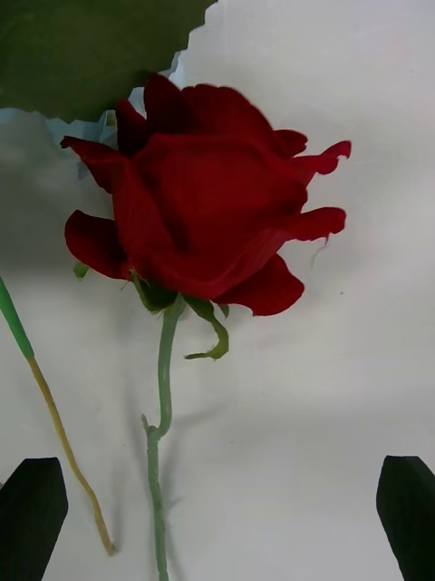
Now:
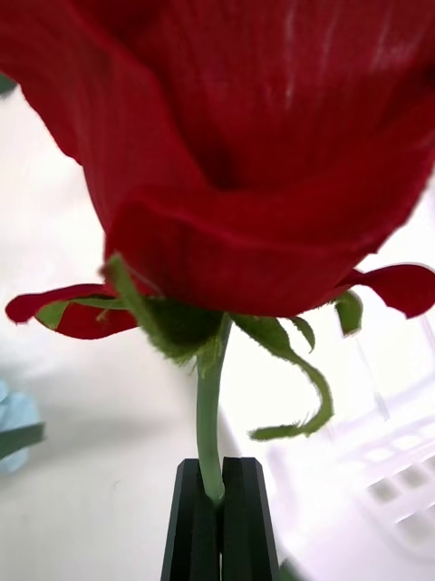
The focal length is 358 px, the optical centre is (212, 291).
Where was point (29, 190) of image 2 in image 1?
out of view
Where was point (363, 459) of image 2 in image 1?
out of view
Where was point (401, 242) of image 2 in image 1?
out of view
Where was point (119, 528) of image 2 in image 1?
[318, 328]
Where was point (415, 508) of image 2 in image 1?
out of view
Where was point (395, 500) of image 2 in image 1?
out of view
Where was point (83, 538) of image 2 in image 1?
[257, 339]
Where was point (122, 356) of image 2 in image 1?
out of view
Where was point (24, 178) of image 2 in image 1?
out of view
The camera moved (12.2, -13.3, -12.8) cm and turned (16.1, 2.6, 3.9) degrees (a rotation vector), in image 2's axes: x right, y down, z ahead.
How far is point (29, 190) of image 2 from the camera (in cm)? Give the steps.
In image 1: out of view, so can't triangulate
Depth by eye ≈ 28.5 cm
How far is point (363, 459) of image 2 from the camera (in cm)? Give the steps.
In image 1: out of view, so can't triangulate
Depth by eye ≈ 28.5 cm
